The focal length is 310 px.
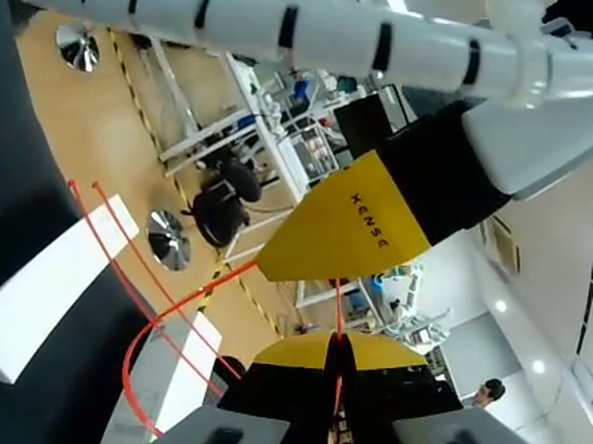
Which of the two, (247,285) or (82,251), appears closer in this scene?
(82,251)

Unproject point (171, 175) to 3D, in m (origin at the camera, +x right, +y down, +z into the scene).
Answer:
(-0.866, -0.298, 2.026)

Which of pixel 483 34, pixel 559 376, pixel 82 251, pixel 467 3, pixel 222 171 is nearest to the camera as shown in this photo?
pixel 483 34

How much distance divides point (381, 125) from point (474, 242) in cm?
389.2

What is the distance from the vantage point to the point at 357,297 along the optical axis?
18.129 ft

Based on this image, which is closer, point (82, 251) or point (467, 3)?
point (82, 251)

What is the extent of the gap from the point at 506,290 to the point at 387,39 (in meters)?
5.166

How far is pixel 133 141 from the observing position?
171.7 cm

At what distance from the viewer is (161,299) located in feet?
4.987

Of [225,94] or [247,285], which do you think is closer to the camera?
[247,285]

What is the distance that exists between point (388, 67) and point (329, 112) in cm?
305.0

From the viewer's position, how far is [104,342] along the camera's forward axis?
0.376 metres

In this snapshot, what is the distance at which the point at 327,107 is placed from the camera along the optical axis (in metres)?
2.865

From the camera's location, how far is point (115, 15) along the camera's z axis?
0.065 m

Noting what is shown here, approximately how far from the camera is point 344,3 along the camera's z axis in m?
0.056

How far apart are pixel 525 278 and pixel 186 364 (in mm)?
4130

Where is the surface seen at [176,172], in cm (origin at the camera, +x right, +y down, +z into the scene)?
(-86.2, -33.0, 209.8)

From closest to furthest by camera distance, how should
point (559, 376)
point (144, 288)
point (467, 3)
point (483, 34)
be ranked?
1. point (483, 34)
2. point (144, 288)
3. point (467, 3)
4. point (559, 376)

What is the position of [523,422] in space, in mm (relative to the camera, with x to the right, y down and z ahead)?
(3355, 3311, 3187)

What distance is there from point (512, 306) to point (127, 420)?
5155 millimetres

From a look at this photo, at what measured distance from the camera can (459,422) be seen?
6.3 centimetres

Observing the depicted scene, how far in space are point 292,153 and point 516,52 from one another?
6.715 ft

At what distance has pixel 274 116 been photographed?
70.05 inches
